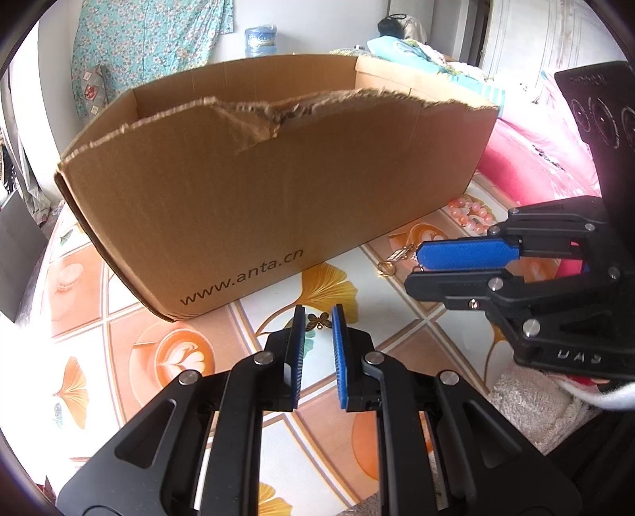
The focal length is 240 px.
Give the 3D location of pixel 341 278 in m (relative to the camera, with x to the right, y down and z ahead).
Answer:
(0.014, 0.017, 0.159)

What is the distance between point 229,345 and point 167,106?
0.819ft

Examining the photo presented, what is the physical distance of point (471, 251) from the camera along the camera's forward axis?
4.45 inches

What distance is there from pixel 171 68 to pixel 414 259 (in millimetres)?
2128

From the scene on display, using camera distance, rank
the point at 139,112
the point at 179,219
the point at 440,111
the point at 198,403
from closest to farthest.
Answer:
the point at 198,403
the point at 179,219
the point at 440,111
the point at 139,112

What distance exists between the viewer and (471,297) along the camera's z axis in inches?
3.60

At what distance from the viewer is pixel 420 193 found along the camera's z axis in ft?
0.562

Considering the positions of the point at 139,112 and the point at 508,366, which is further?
the point at 139,112

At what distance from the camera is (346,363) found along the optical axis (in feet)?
0.258

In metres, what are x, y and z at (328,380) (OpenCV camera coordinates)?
(0.005, 0.067, 0.116)

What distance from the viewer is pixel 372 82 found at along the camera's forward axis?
267mm

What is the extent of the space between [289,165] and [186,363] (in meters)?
0.118

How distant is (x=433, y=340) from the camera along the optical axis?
13.2 centimetres

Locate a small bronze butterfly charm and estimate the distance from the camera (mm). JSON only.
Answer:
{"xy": [320, 320], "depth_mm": 138}

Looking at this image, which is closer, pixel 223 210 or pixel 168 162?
pixel 168 162

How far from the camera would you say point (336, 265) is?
0.543 feet

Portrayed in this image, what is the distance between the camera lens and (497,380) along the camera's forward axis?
0.363 ft

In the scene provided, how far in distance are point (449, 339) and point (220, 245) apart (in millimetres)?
143
